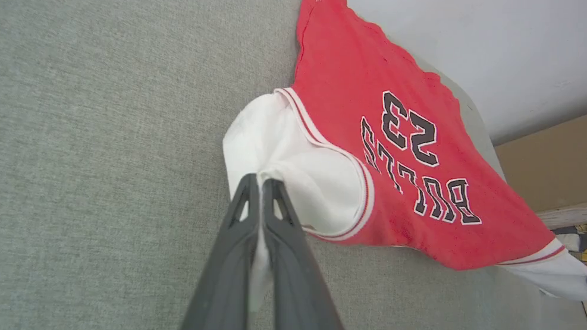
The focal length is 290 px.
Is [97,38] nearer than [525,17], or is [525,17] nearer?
[97,38]

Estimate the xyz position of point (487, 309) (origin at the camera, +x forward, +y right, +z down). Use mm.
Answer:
(360, 222, 166)

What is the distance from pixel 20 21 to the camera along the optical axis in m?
0.14

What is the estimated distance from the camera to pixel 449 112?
43.0 centimetres

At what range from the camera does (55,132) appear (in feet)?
0.46

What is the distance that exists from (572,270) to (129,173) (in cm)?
42.2

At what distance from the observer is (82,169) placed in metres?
0.14

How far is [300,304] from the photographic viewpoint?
0.06m

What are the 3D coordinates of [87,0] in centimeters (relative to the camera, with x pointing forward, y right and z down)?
(16.7, -13.2, -10.5)

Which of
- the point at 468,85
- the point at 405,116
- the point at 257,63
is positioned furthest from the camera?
the point at 468,85

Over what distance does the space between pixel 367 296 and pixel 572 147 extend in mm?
986

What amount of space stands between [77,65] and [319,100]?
0.18 meters

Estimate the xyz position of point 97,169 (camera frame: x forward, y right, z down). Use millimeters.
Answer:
(149, -105, 3)

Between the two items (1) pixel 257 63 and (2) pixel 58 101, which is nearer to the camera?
(2) pixel 58 101

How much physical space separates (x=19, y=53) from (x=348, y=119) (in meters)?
0.24

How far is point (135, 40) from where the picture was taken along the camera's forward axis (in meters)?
0.18

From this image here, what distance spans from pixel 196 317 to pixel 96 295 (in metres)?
0.12

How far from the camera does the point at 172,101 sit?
0.18m

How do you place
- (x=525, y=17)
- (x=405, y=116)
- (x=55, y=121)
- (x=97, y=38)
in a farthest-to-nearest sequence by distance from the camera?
(x=525, y=17)
(x=405, y=116)
(x=97, y=38)
(x=55, y=121)

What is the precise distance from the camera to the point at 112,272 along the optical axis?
14.8 cm

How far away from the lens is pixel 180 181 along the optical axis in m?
0.17

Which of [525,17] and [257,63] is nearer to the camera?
[257,63]

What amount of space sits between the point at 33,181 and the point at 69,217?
2.4 cm
